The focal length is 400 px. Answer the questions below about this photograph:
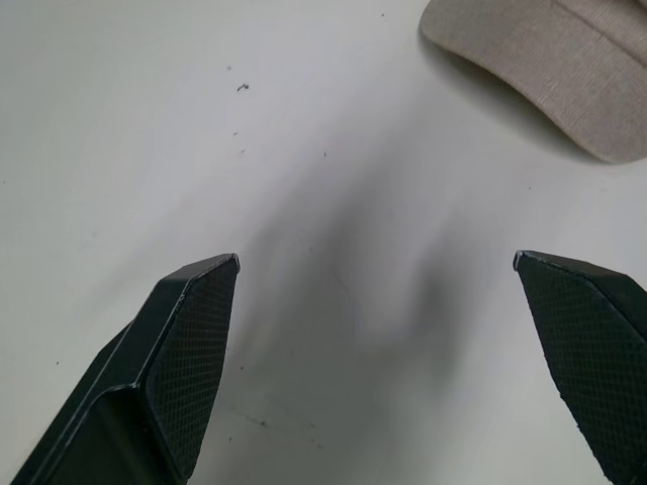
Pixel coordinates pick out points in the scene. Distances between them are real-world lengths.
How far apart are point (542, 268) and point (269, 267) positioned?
9.6cm

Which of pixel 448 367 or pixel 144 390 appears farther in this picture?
pixel 448 367

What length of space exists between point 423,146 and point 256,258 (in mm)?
94

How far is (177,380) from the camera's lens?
6.6cm

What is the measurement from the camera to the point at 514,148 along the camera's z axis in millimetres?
190

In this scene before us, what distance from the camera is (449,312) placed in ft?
0.498

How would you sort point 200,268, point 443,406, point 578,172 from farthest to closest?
point 578,172
point 443,406
point 200,268

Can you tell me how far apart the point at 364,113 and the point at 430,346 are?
0.111 metres

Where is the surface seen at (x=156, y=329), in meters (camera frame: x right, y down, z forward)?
(-0.026, 0.014, 0.064)

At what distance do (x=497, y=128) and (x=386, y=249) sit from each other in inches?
3.52

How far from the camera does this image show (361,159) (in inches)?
7.09

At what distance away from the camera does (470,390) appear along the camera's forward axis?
0.138 metres

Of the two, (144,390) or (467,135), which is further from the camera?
(467,135)

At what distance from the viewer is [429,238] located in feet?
0.544

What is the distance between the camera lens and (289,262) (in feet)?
0.515

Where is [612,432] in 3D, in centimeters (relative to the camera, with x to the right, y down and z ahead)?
(5.1, 3.3, 6.8)

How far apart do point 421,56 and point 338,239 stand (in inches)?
4.67

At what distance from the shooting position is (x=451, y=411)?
0.135 metres

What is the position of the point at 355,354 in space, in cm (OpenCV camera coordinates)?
(1.4, 4.1, 14.4)

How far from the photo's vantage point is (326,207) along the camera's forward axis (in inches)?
6.63

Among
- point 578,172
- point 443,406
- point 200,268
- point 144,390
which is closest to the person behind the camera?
point 144,390

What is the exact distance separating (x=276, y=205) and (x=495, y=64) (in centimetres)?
12.1
